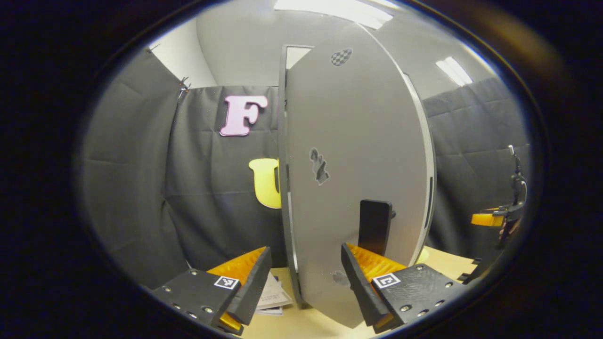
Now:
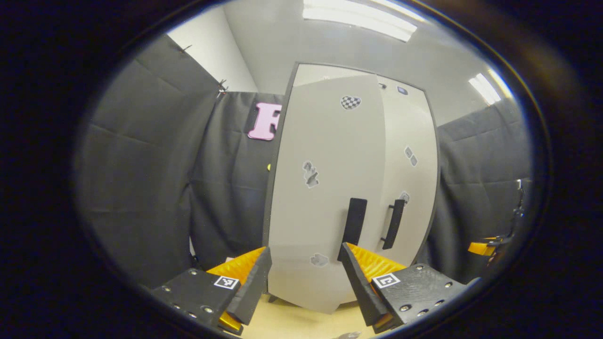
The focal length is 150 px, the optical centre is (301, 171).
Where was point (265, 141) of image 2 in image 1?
[240, 137]
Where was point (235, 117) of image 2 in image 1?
[203, 115]
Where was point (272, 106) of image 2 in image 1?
[242, 98]
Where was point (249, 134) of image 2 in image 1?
[222, 132]
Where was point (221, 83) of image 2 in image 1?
[183, 80]
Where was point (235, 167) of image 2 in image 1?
[212, 172]
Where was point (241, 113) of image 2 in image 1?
[209, 110]
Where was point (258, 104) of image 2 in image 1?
[227, 98]
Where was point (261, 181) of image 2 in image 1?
[245, 183]
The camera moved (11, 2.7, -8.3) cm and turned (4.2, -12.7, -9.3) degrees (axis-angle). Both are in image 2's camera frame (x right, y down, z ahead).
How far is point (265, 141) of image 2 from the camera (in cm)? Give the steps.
Same point in image 1: (240, 137)
Lens distortion: too large to triangulate
Depth: about 100.9 cm
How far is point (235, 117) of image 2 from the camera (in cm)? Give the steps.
Same point in image 1: (203, 115)
Lens distortion: too large to triangulate
Depth: about 98.7 cm
